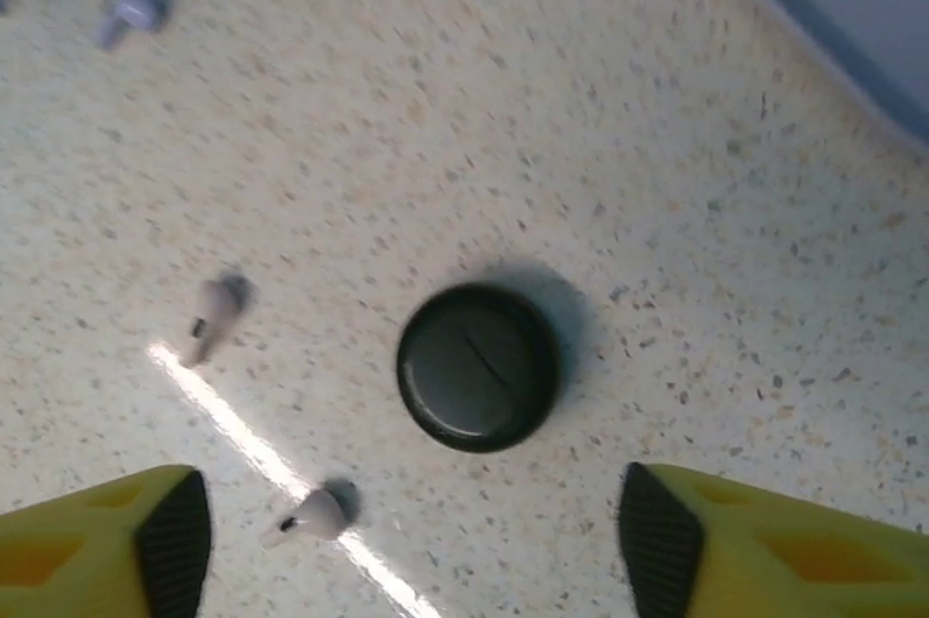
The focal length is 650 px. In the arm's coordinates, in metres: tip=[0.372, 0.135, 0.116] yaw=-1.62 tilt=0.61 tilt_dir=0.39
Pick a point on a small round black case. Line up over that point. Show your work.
Small round black case: pixel (480, 365)
Spot straight below the gripper: (506, 410)
Error right in the picture ~ -0.007 m
Error up in the picture ~ 0.013 m
Picture right, in the arm's axes = (cos(yaw), sin(yaw)) = (cos(-1.62), sin(-1.62)) = (-0.049, -0.999)
Picture up, in the arm's axes = (-sin(yaw), cos(yaw)) = (0.999, -0.049)
Move = error right * picture right + error up * picture up = -0.007 * (-0.049, -0.999) + 0.013 * (0.999, -0.049) = (0.013, 0.006) m
New position = tip + move = (0.372, 0.135) + (0.013, 0.006) = (0.385, 0.141) m
Distance to move = sqrt(0.013**2 + 0.006**2) = 0.014 m
Lined up already (within 0.02 m)? 0.014 < 0.02, so yes
